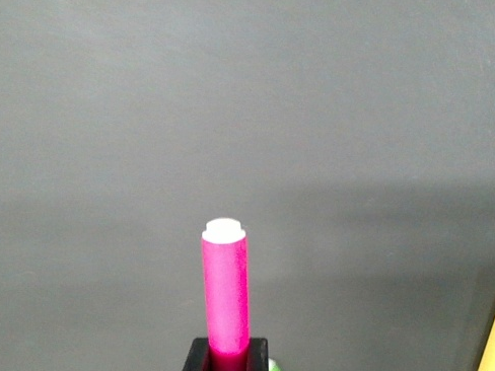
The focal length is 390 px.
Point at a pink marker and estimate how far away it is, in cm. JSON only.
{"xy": [224, 237], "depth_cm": 13.5}
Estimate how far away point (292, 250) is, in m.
0.310
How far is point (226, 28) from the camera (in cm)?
26.2
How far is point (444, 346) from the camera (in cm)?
33.0
